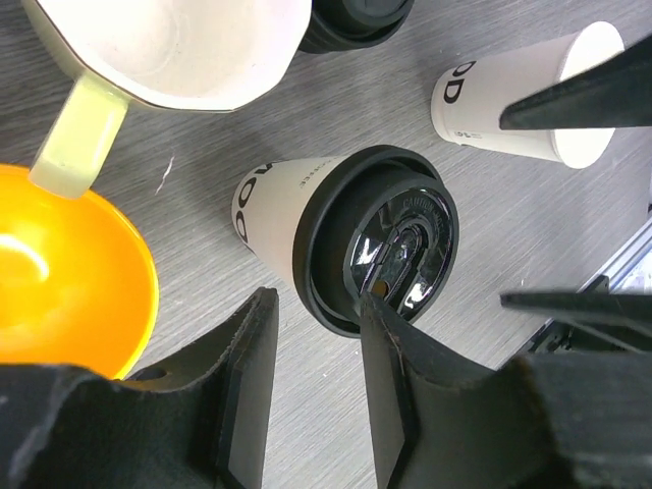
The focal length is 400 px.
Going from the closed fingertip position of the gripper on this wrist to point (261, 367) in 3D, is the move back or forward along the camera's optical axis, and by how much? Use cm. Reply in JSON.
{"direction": "back", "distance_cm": 4.2}

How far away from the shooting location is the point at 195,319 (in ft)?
0.84

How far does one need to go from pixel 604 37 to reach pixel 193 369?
301 mm

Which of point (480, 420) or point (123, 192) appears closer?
point (480, 420)

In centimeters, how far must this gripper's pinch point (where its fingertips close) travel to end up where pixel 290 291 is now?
14.7

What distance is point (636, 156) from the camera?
0.58 metres

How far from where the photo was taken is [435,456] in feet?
0.20

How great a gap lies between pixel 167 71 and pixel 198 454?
7.76 inches

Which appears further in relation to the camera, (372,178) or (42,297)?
(42,297)

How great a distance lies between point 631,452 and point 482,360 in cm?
48.2

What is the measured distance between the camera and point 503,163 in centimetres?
40.2

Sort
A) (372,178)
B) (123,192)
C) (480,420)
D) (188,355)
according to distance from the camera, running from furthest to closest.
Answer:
(123,192) → (372,178) → (188,355) → (480,420)

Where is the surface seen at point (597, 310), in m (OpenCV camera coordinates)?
(0.093, 0.022, 0.137)

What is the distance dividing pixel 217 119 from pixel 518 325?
437 millimetres

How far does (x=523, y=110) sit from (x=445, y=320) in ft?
0.89

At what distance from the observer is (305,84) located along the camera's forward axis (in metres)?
0.26

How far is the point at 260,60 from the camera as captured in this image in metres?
0.13

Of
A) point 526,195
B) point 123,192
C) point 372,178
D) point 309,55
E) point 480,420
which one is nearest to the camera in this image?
point 480,420

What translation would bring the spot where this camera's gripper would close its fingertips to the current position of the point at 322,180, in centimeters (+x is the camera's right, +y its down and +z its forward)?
(0.2, -4.4, 0.6)

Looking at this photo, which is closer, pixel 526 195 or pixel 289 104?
pixel 289 104

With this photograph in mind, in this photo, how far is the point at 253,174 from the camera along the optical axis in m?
0.24

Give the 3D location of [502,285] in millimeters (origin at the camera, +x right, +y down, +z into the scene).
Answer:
(201, 45, 456)

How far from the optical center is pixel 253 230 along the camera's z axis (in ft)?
0.67

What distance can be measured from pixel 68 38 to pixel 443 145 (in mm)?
300

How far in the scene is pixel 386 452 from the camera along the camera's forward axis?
9.0 cm

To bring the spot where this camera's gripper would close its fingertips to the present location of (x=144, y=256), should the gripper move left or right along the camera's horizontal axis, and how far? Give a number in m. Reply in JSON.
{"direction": "left", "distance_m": 0.077}

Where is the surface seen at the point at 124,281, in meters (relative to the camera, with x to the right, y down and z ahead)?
(-0.094, 0.016, 0.186)
